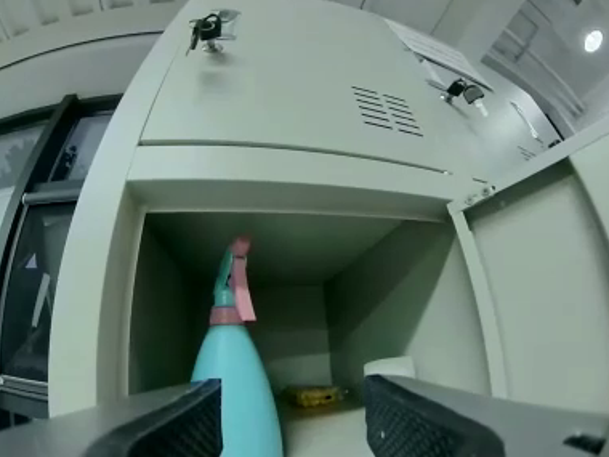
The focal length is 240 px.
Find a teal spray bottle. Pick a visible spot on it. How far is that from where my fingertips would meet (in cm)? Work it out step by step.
Where the fingertips would meet: at (310, 375), depth ≈ 11.0 cm
Teal spray bottle: at (237, 408), depth ≈ 17.1 cm
Ahead = object depth − fingertip depth = 17.1 − 11.0 = 6.1 cm
Right of the fingertips ≈ -5.2 cm
Down from the fingertips ≈ 6.0 cm
Distance = √(ahead² + right² + down²) = √(6.1² + (-5.2)² + 6.0²) = 10.0 cm
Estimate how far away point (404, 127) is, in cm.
20.2
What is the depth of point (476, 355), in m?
0.169
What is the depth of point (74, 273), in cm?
10.6
